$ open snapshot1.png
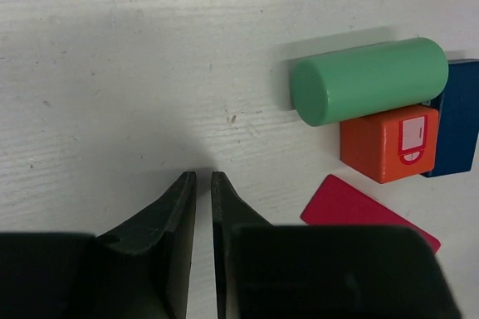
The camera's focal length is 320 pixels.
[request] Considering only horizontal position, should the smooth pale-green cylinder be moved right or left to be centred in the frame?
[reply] left
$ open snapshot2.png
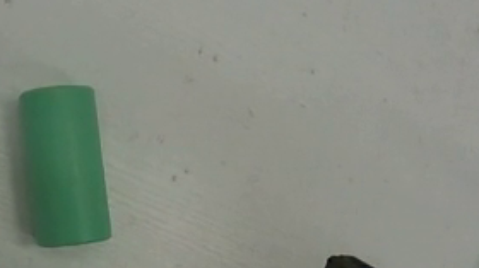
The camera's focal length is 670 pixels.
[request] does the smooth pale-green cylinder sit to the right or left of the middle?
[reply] left
